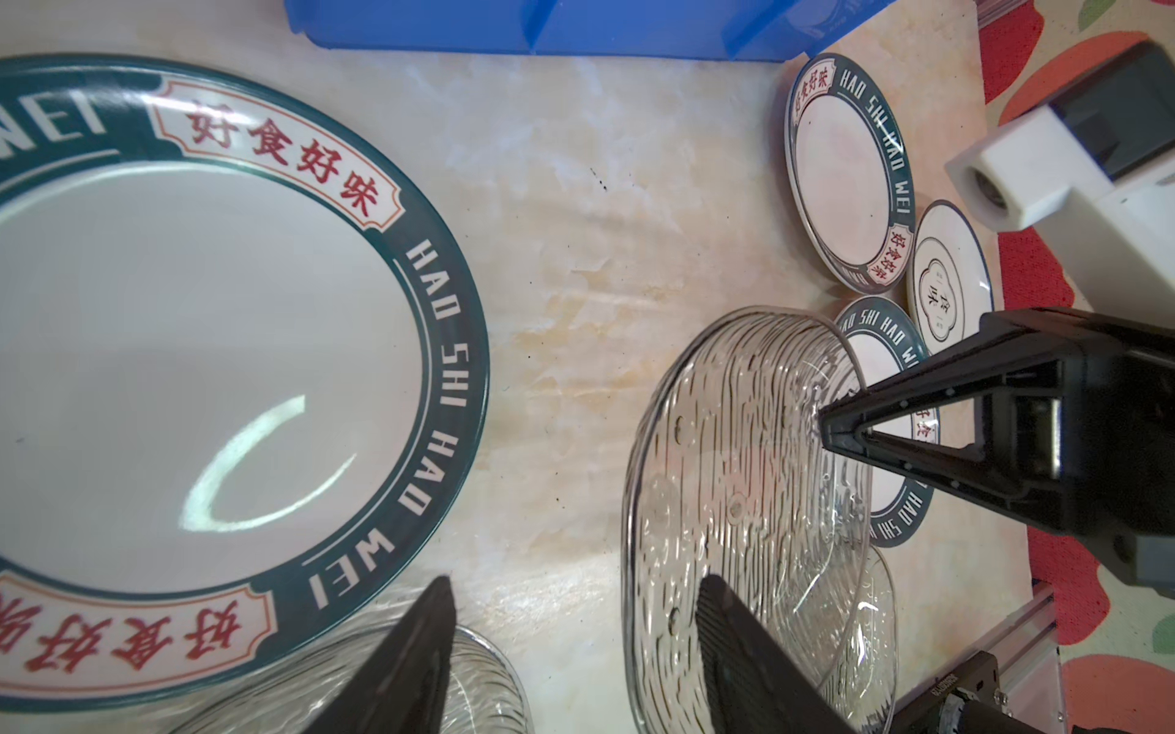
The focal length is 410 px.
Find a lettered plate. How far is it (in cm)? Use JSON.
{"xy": [246, 347], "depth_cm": 14.4}
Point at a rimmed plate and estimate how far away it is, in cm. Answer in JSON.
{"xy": [948, 284], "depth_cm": 42.2}
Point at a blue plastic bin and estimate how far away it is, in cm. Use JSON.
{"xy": [679, 29], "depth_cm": 23.3}
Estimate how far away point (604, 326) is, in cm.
22.3
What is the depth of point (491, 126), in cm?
20.0
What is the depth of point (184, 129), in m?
0.135
